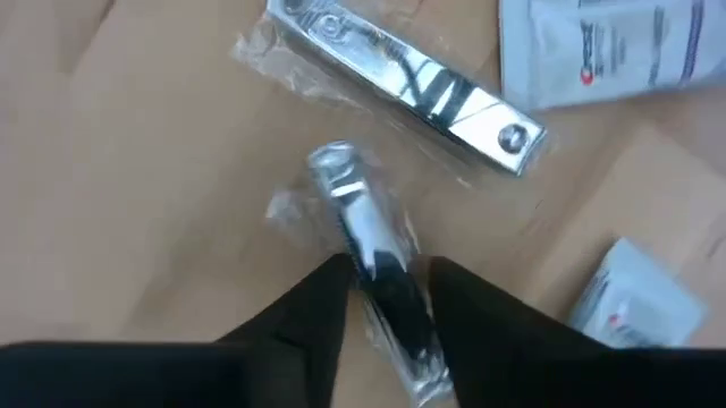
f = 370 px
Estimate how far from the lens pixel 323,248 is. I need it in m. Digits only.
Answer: 0.105
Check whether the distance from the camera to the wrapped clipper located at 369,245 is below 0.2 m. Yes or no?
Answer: Yes.
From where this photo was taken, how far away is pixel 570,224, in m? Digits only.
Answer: 0.110
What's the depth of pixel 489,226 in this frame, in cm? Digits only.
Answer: 10.8
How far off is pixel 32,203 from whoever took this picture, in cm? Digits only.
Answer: 9.7
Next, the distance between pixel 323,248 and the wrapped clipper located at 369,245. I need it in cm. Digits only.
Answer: 1.6
